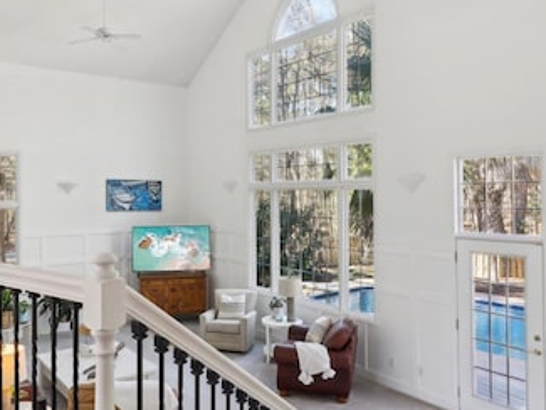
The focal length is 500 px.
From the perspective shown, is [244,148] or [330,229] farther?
[244,148]

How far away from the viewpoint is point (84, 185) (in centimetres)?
797

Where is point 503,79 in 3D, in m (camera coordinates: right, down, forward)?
(2.14, -1.18, 4.95)

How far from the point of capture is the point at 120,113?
8.45 m

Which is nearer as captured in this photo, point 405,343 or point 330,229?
point 405,343

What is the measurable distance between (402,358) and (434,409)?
1.94ft

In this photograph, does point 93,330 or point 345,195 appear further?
point 345,195

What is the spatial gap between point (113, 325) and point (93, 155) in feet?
24.8

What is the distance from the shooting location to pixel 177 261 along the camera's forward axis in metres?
8.36

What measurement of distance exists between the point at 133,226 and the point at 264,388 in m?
7.14

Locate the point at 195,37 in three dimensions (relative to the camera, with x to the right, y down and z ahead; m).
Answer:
(-1.32, -2.82, 8.30)

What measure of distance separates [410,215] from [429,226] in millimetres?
253

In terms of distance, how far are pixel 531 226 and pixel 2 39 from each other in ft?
22.9

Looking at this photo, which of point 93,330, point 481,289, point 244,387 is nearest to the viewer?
point 93,330

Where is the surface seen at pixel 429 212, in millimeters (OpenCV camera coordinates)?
(1635, 73, 5570)

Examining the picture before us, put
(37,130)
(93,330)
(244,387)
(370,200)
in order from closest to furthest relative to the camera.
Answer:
(93,330) → (244,387) → (370,200) → (37,130)

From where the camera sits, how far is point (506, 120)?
4.93 meters

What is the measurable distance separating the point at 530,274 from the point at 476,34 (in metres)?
2.35

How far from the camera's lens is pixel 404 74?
19.0ft

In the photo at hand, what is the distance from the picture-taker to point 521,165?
16.1 ft

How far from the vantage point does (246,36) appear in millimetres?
8061

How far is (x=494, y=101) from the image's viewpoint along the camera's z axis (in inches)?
198

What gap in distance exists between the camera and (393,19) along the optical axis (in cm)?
587
